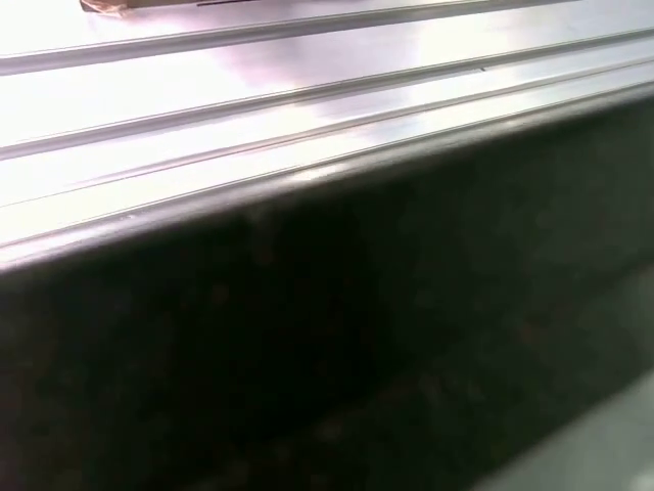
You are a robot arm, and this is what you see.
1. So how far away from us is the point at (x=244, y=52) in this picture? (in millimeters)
200 mm.
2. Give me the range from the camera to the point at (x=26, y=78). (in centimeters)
16.7 cm.
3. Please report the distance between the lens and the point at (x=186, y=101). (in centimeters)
18.6 cm.
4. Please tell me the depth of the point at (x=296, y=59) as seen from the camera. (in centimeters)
20.6 cm.
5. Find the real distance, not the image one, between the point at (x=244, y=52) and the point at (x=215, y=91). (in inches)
1.1 in.
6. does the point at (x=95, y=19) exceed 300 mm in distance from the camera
No.
